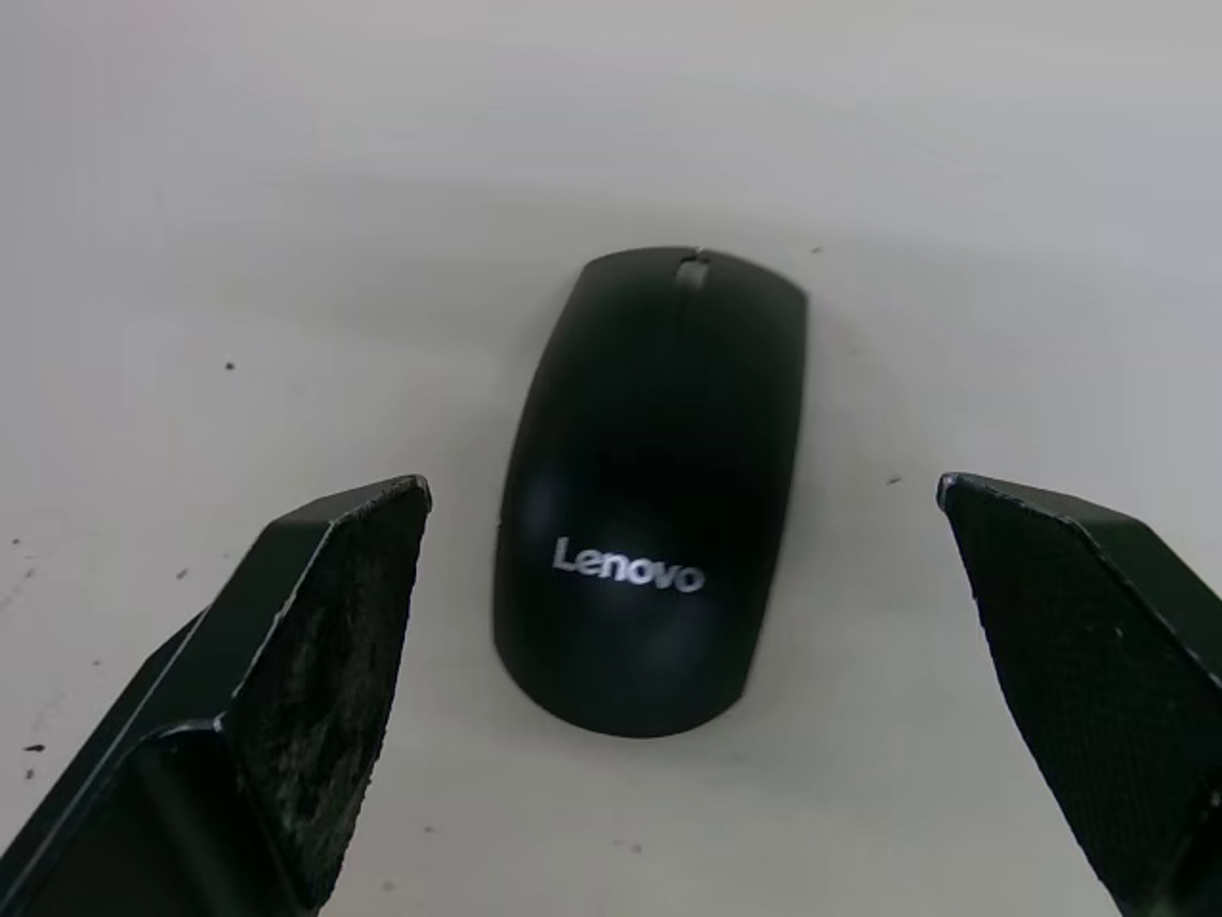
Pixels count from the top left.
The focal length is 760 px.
(1) Give me the width of the mouse cover, please.
Options: 4 centimetres | 5 centimetres | 3 centimetres
Solution: 5 centimetres
